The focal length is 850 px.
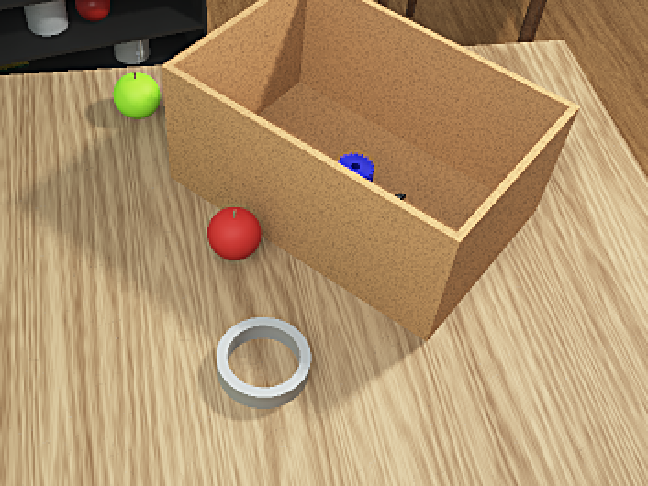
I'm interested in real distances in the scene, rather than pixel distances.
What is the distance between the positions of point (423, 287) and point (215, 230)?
24.1 centimetres

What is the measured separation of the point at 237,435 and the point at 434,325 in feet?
0.796

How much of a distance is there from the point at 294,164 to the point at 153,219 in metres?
0.219

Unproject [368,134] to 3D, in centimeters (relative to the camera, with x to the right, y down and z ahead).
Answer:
(5.8, -14.3, 113.4)

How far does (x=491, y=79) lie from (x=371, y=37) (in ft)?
0.546

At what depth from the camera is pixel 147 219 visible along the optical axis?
1.009m

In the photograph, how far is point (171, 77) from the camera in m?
0.929

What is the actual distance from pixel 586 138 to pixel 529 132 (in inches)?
8.34

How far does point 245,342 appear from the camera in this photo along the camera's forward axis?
2.978 feet

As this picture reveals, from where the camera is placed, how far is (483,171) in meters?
1.079

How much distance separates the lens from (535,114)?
97.9 centimetres

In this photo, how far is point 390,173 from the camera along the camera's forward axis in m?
1.090

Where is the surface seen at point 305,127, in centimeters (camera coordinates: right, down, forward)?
(-2.4, -15.3, 113.2)

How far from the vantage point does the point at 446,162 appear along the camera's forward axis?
3.638 feet

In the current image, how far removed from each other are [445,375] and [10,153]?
0.598 m

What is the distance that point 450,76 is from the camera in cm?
102.2

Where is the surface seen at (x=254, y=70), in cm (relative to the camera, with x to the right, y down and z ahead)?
(-8.7, -21.5, 107.5)

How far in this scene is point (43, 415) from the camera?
2.729 feet
